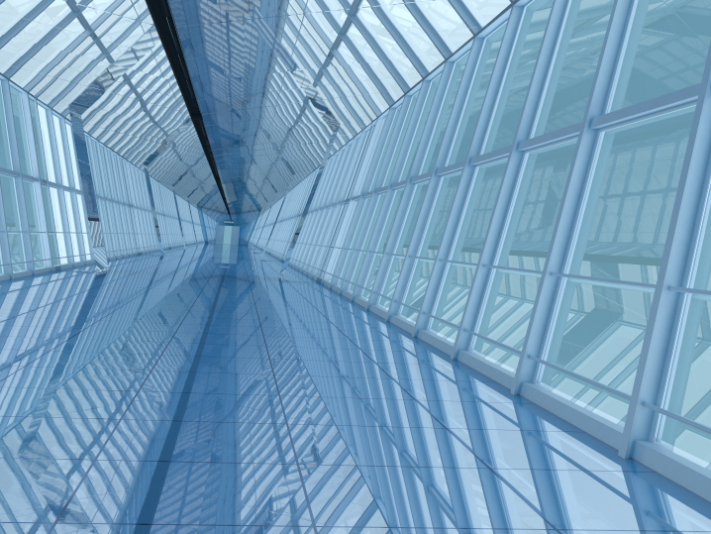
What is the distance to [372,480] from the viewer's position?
457 cm

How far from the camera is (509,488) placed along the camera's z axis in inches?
180

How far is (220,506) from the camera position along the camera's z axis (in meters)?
4.04

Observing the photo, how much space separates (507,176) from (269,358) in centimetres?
313

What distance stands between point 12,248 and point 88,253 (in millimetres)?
11692

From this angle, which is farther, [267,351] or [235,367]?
[267,351]

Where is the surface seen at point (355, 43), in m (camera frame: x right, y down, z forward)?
(0.01, -3.33, 12.58)

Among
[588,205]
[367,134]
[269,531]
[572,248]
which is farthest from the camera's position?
[572,248]

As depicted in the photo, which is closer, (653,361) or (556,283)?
(653,361)

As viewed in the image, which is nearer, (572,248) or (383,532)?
(383,532)

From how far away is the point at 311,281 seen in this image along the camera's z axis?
23656 mm

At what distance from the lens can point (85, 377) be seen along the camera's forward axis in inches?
276

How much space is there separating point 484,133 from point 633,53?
26063mm

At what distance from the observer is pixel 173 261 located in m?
35.0

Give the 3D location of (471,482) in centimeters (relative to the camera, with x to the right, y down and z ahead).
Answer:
(57, 100, 464)

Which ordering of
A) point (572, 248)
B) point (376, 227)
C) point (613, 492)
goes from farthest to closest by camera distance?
point (572, 248), point (376, 227), point (613, 492)

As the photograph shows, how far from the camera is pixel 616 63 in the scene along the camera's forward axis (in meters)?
7.36

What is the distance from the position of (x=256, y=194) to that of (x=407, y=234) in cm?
3674

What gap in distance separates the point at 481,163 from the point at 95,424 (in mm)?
6763

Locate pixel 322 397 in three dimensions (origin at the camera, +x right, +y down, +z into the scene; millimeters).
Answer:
(-242, 897, 6721)

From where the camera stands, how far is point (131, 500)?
13.3ft

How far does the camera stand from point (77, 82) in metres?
17.4

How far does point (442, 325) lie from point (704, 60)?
2123 cm
